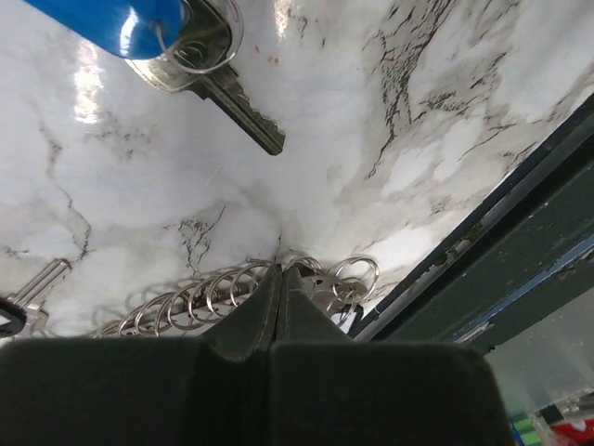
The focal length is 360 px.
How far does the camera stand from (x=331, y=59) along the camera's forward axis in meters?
0.097

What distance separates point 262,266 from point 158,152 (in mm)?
67

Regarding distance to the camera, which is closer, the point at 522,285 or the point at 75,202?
the point at 75,202

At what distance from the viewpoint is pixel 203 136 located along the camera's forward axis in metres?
0.105

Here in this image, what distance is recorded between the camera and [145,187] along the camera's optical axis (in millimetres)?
113

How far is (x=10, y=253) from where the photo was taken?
0.397 ft

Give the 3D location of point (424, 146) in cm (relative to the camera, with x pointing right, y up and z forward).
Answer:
(4.4, 2.8, 12.6)

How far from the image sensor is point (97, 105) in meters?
0.092

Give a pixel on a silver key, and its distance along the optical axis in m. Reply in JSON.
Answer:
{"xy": [238, 97], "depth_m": 0.098}

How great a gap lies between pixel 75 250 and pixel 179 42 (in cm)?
8.3

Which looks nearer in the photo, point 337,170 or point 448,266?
point 337,170

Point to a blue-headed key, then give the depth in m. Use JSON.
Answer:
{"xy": [130, 24], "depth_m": 0.077}

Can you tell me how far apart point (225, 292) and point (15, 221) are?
0.081 m

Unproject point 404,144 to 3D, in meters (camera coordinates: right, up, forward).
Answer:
(0.036, 0.028, 0.124)

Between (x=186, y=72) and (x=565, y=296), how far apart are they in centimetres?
28.5

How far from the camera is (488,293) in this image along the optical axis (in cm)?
23.0

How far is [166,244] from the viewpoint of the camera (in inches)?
5.29

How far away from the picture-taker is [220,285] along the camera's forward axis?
0.159m

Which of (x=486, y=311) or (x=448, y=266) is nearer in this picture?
(x=448, y=266)
